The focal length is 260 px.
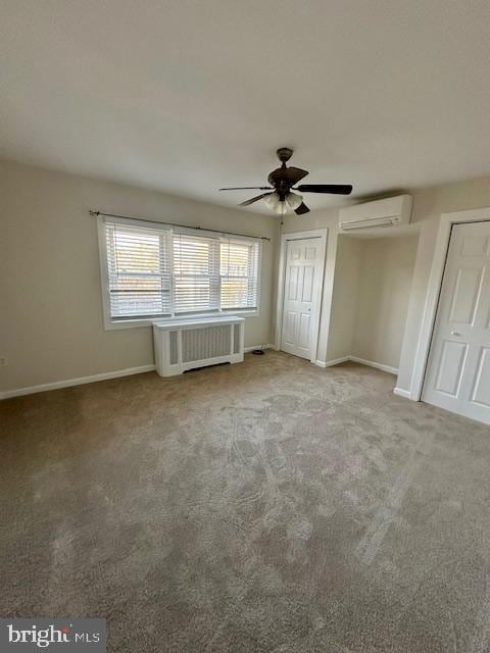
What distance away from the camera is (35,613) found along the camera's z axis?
112cm

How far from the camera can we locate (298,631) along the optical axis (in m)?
1.10

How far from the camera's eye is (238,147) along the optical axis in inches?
87.3

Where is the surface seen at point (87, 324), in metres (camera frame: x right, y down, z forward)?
(-2.01, -0.02, 3.33)

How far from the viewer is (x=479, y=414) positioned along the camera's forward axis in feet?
9.21

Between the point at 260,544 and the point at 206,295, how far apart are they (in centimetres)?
336

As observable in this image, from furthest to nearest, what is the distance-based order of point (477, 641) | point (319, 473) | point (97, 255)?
point (97, 255) > point (319, 473) > point (477, 641)

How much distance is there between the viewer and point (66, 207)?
300 centimetres

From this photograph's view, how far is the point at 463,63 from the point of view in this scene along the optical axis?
130cm

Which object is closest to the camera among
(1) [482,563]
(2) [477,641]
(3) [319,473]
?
(2) [477,641]

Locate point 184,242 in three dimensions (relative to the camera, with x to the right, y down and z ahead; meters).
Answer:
(-0.90, -1.24, 3.86)

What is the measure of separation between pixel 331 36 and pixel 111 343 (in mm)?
3567

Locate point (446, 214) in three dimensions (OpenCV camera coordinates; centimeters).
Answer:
(219, -121, 284)

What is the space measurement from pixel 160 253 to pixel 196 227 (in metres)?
0.68

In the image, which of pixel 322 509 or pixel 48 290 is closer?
pixel 322 509

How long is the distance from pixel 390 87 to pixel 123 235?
3076 millimetres

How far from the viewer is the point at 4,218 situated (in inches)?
107

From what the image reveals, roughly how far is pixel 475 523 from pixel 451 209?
287 cm

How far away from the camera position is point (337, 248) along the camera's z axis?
12.9 feet

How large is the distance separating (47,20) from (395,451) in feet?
11.4

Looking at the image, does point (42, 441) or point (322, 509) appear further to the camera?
point (42, 441)

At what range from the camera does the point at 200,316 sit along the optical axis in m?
4.21
